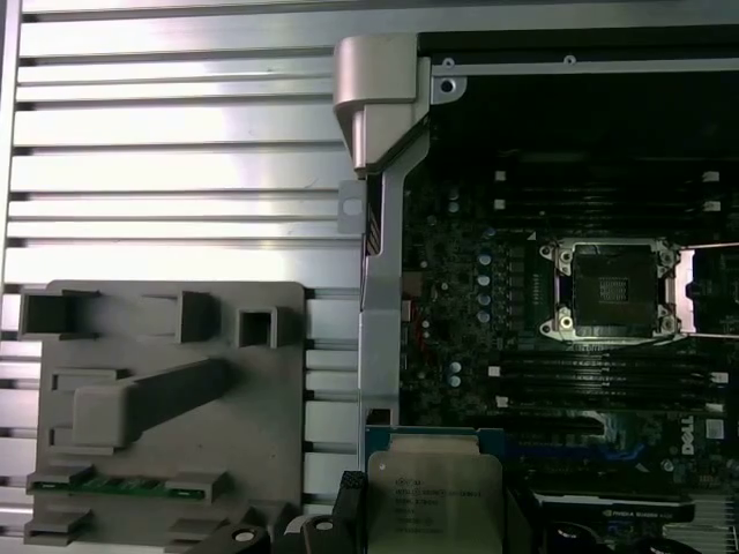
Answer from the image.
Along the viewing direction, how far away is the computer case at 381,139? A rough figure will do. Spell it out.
eight inches
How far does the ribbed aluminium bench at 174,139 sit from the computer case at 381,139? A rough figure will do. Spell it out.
ten inches
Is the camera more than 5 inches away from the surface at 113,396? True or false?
true
